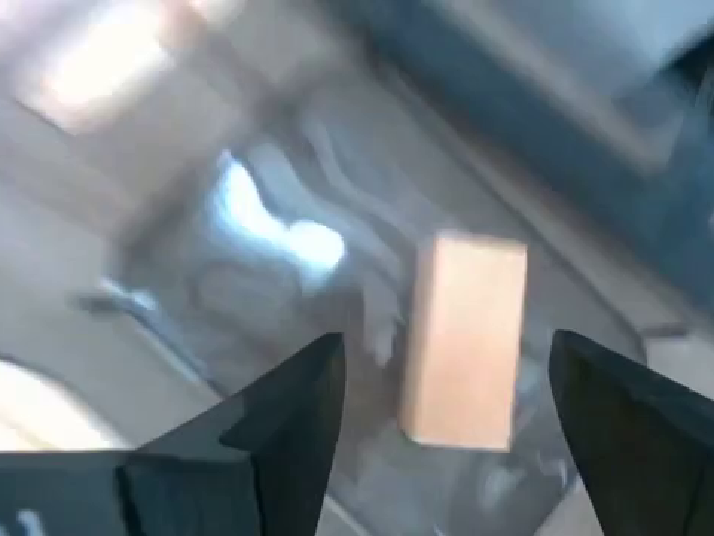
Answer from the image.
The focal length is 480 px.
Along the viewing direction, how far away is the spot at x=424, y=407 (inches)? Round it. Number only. 5
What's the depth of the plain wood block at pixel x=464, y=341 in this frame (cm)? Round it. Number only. 14
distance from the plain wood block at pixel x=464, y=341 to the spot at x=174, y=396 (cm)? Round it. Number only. 10
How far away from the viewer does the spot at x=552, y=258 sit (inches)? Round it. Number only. 7
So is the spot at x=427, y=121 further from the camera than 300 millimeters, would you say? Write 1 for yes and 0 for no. 0
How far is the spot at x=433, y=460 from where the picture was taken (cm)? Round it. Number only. 17
